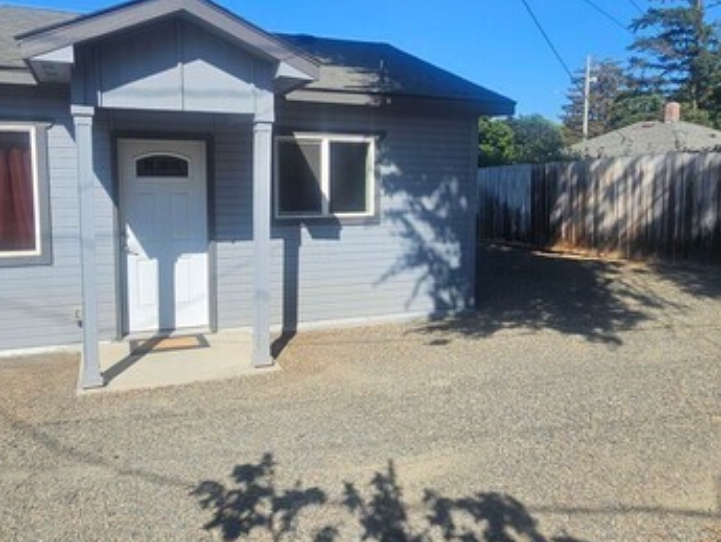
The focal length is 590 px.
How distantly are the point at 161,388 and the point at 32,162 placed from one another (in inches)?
109

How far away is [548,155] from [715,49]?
9307mm

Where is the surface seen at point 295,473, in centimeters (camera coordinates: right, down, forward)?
(-42, 126, 378)

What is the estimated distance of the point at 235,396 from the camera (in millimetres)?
5118

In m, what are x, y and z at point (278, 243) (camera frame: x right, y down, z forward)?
(-1.02, -0.34, 7.20)

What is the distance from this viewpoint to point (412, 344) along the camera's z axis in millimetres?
6850

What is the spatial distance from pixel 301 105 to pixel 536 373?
395 cm

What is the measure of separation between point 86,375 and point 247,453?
2046mm

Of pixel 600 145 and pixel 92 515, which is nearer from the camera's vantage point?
pixel 92 515

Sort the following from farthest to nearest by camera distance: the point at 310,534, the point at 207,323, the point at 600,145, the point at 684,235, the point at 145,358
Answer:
the point at 600,145 > the point at 684,235 > the point at 207,323 > the point at 145,358 > the point at 310,534

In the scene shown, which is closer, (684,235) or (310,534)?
(310,534)

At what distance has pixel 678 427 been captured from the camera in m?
4.50

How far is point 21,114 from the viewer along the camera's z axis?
5742 millimetres

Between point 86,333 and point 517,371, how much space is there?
3.97 meters

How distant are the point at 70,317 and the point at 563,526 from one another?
17.4ft

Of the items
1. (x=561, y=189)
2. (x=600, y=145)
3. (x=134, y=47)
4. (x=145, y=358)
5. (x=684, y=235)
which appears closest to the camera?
(x=134, y=47)

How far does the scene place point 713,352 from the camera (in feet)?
20.8

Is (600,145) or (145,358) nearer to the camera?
(145,358)

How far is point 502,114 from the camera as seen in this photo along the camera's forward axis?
27.1ft

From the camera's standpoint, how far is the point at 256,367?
587cm

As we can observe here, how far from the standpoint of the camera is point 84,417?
459 cm

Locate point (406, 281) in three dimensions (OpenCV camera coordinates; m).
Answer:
(0.58, 0.12, 8.05)

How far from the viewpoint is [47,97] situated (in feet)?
19.1
